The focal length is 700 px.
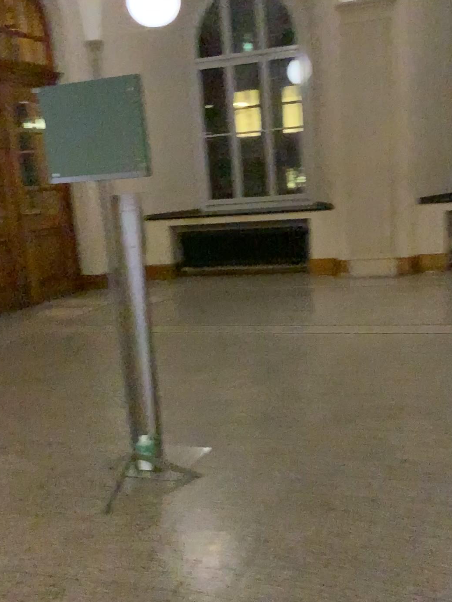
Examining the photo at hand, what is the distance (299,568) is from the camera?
7.99 feet

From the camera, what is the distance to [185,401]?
442 centimetres

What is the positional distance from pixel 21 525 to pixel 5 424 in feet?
4.68

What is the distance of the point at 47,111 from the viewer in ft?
9.92

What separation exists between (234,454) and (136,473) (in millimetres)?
514

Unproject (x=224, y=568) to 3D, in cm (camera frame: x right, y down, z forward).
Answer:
(-1, 96, 248)

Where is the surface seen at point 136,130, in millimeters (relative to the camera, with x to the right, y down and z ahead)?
(-372, -706, 2920)

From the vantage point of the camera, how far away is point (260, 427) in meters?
3.86

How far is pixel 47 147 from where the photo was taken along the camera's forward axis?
3.09m

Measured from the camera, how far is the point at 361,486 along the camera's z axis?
9.92 ft

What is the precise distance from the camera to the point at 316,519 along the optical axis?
277 cm

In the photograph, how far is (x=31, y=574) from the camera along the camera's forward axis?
254cm

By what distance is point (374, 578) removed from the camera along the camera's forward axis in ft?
7.66

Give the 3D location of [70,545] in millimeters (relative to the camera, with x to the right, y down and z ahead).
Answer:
(-608, 960, 2721)

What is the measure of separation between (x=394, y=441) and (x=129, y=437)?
1337 mm
